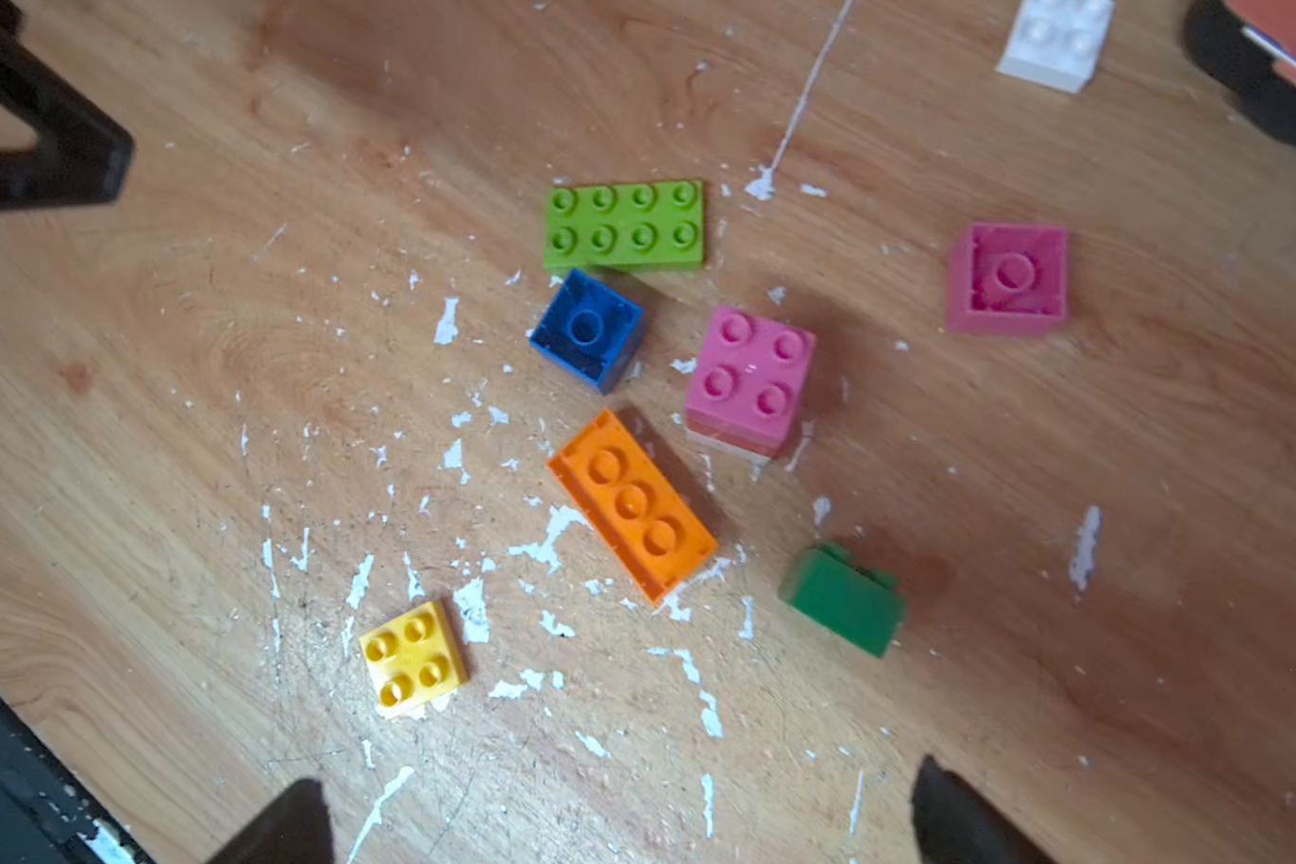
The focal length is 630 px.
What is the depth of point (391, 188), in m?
0.282
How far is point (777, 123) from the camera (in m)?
0.264
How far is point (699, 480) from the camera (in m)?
0.245
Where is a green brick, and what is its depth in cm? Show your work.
Location: (614, 228)
Edge pixels: (546, 228), (703, 224)
Apparent span = √((703 − 546)² + (228 − 224)²) = 157 px
Actual span ≈ 6.3 cm
Depth = focal length × actual span ÷ apparent span = 630 × 6.3 ÷ 157 = 25.3 cm
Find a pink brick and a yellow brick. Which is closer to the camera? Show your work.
Pink brick: pixel (747, 384), depth ≈ 19.0 cm
Yellow brick: pixel (412, 656), depth ≈ 23.9 cm
Depths: 19.0 < 23.9
Closer to the camera: pink brick
